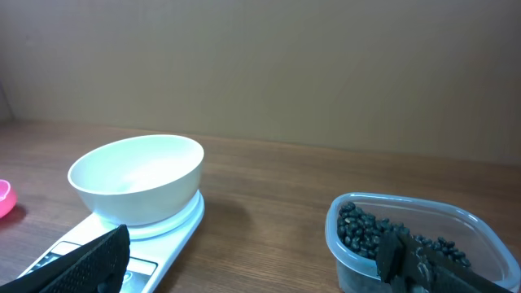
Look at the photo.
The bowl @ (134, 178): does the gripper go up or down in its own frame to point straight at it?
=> To aim directly at the bowl @ (134, 178), the end effector must shift, in its own frame, down.
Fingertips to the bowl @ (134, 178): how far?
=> About 36.1 cm.
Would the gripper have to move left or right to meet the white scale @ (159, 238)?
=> Pretty sure it's left.
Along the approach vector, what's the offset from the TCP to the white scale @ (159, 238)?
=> Still 17.3 cm.
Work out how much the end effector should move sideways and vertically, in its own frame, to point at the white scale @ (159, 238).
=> Move 12.1 cm to the left and 16.6 cm down.
